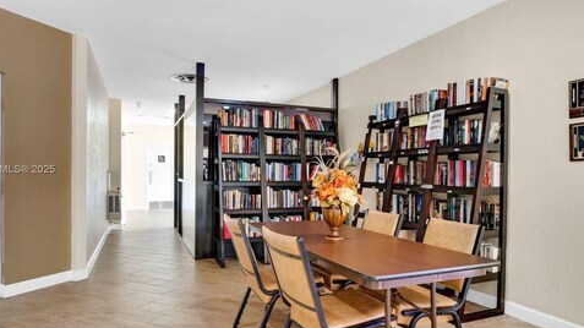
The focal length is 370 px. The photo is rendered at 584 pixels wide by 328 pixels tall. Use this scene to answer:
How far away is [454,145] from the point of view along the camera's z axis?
3.37 meters

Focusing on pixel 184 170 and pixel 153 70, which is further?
pixel 184 170

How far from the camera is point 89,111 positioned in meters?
4.53

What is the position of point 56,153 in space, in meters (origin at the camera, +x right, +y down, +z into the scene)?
(-2.54, -0.11, 3.99)

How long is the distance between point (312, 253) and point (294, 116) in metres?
3.59

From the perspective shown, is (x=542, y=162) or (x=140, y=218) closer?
(x=542, y=162)

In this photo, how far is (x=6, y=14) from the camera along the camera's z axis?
3574 mm

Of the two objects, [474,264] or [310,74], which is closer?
[474,264]

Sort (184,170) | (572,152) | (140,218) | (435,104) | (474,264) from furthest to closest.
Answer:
(140,218), (184,170), (435,104), (572,152), (474,264)

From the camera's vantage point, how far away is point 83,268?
4.17 m

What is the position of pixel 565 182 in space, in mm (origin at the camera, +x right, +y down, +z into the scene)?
(2092, 147, 2839)

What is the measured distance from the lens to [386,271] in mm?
1701

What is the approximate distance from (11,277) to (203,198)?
7.52 ft

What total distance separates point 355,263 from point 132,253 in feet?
15.3

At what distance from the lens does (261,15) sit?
3.64 m

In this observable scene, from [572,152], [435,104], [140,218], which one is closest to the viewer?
[572,152]

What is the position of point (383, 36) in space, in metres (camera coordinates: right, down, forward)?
(1.02, -1.42, 4.14)

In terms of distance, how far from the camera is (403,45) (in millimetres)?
4422

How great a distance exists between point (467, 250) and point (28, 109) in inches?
166

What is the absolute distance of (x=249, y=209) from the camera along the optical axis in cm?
508

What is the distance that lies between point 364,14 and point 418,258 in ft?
8.31

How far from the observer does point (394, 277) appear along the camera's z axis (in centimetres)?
164

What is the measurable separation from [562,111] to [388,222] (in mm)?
1572
